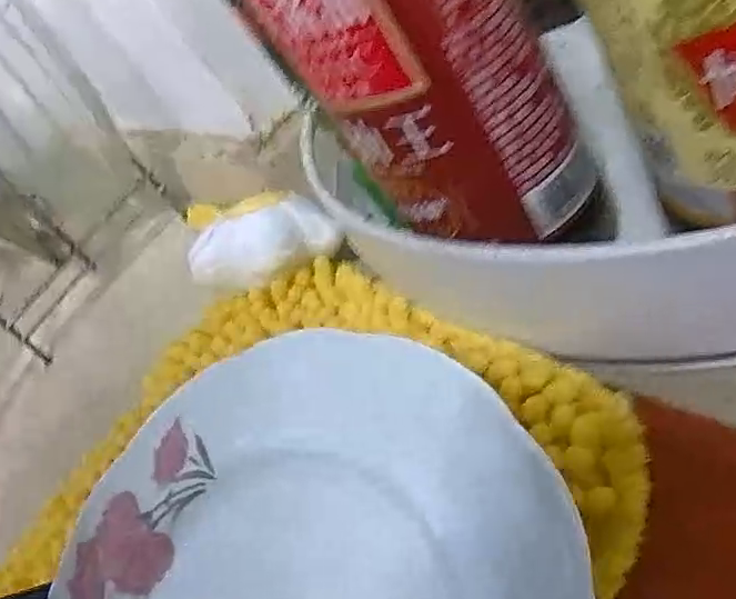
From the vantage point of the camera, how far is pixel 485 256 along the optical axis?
8.69 inches

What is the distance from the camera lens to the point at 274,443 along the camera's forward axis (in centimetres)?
18.6

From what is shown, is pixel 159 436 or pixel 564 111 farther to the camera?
pixel 564 111

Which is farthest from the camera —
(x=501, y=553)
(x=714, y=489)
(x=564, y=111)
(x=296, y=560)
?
(x=564, y=111)

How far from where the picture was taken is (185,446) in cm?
20.0

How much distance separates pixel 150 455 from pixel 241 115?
23.6cm

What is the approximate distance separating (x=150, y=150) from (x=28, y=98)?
0.080 meters

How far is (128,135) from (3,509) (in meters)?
0.216

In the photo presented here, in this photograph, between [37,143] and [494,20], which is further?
[37,143]

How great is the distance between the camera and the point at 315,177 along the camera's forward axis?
0.301m

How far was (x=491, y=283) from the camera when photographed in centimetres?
22.8

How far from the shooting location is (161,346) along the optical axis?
1.331ft

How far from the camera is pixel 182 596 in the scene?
0.185 metres

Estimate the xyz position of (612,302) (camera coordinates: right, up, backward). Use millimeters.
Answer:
(63, 0, -210)

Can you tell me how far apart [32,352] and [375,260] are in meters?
0.296

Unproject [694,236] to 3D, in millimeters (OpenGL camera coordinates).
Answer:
(76, 17, -187)

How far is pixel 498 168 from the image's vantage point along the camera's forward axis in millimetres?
223

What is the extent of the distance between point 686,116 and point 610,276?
0.047 m

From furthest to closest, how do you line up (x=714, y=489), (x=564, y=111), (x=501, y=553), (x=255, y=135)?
(x=255, y=135) > (x=564, y=111) > (x=714, y=489) > (x=501, y=553)

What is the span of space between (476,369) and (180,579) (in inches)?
4.17

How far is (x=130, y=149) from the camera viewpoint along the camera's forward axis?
467mm

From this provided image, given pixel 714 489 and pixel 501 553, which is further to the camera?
pixel 714 489

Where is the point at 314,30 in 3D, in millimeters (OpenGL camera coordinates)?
(-14, 66, -196)
